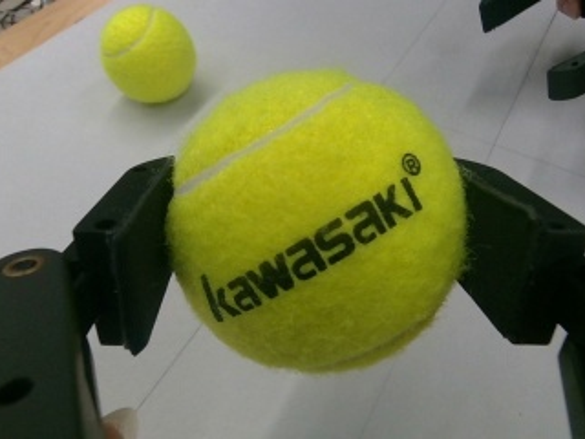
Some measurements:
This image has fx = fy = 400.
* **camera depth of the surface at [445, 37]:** 35 cm
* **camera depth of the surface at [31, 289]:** 6 cm
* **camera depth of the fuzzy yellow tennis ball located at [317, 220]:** 6 cm
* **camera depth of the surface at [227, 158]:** 6 cm
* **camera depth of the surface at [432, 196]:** 6 cm
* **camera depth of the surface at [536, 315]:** 8 cm
